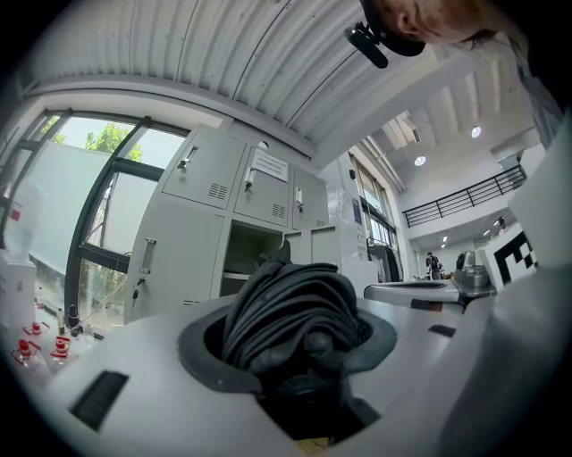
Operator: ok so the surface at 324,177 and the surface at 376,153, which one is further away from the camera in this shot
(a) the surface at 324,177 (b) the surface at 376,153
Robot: b
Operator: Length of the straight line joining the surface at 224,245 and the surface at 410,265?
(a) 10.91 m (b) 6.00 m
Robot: b
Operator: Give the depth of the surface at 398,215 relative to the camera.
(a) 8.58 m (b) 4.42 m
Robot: b
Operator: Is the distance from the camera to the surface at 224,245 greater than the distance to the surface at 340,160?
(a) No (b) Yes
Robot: a
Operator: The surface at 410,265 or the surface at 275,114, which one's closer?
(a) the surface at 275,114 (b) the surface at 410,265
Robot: a
